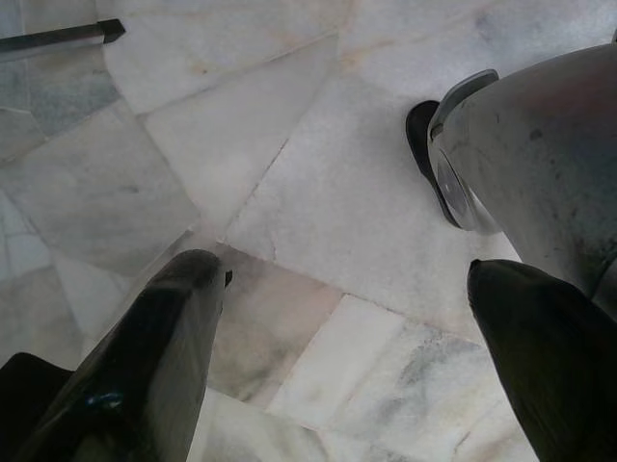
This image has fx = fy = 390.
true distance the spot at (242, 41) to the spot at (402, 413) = 681mm.
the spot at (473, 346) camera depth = 652mm.
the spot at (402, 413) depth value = 708mm.
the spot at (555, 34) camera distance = 518mm.
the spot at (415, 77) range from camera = 554mm.
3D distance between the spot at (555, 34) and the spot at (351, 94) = 278mm.
